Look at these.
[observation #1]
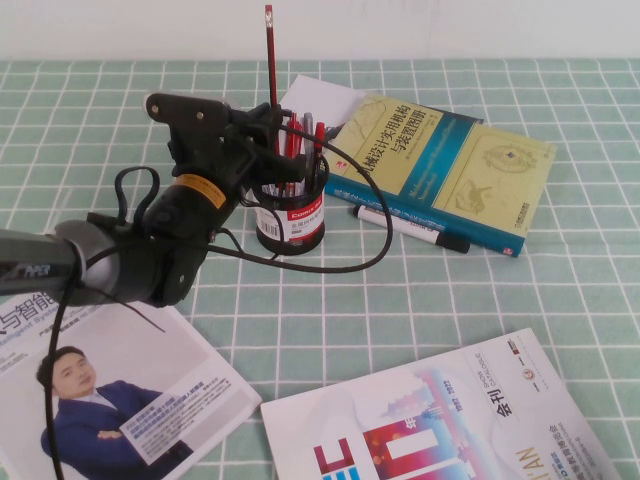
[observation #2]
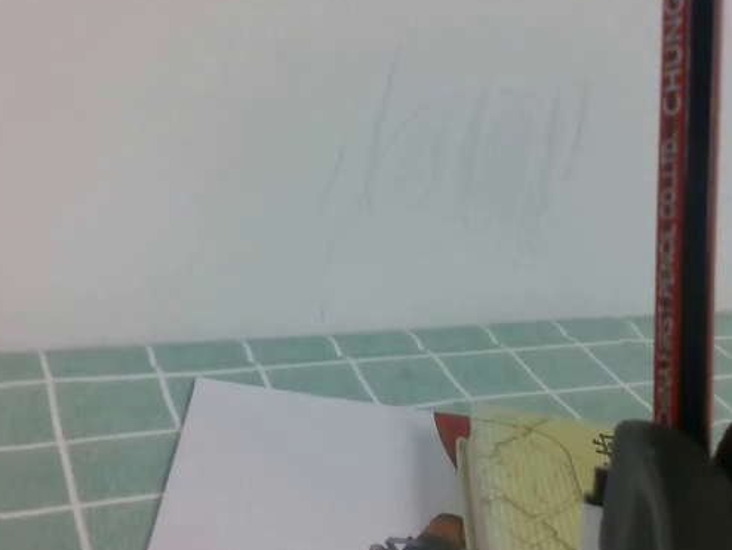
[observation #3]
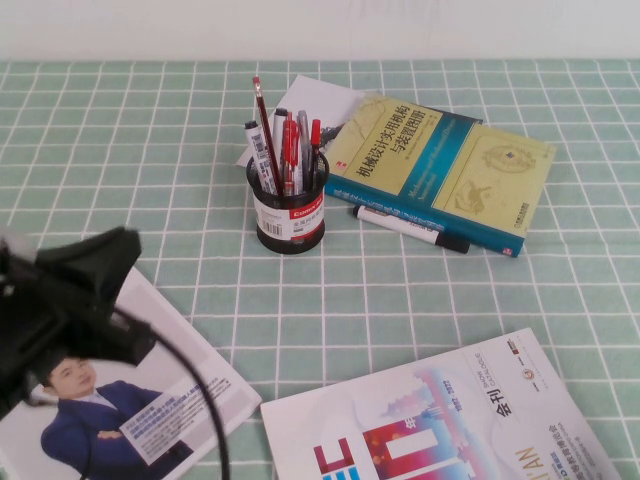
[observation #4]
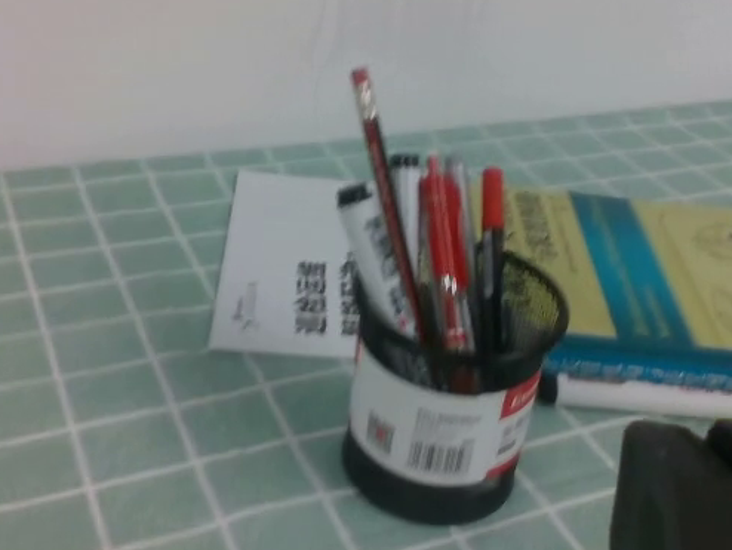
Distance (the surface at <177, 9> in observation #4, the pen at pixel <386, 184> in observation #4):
31.5 centimeters
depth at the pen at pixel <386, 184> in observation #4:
35.2 centimeters
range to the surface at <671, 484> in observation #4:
9.3 centimeters
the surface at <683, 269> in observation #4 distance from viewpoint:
54.2 centimeters
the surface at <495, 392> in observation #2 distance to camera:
43.6 centimeters
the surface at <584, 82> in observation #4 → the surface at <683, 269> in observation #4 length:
27.5 centimeters
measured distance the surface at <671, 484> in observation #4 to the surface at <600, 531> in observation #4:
34.7 centimeters
